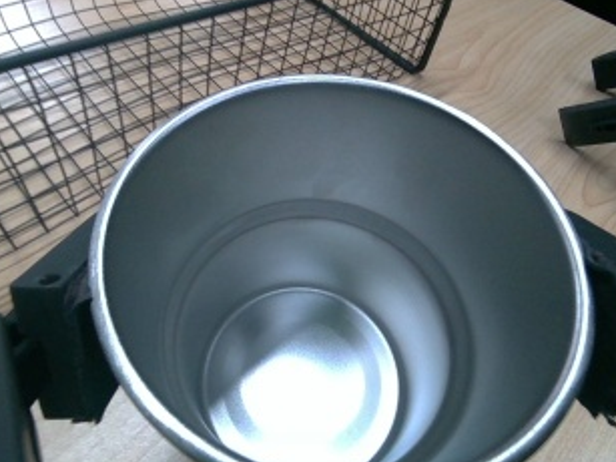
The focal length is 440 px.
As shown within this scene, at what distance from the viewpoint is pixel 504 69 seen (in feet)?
1.021

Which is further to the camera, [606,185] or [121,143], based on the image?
[606,185]

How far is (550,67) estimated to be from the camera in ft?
1.056

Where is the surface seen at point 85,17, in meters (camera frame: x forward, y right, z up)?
(0.280, -0.146, 0.140)

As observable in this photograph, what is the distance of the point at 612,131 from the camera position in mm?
240

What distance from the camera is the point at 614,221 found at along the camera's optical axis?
231mm

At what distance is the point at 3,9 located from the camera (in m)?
0.274

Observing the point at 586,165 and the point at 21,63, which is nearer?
the point at 21,63

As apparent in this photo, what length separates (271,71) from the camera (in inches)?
10.67

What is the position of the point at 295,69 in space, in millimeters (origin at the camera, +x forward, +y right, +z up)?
(275, -8, 102)

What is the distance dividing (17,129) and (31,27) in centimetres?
9.4

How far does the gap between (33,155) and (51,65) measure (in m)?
0.075

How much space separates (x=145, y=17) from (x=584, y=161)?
0.961 feet

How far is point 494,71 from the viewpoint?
30.8 cm

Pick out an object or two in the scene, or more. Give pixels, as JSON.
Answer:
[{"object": "shiny steel cup", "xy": [330, 290]}]

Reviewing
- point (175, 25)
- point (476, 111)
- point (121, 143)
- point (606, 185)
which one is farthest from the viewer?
point (476, 111)

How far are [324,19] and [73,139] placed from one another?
0.198m

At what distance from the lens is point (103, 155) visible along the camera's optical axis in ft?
0.686
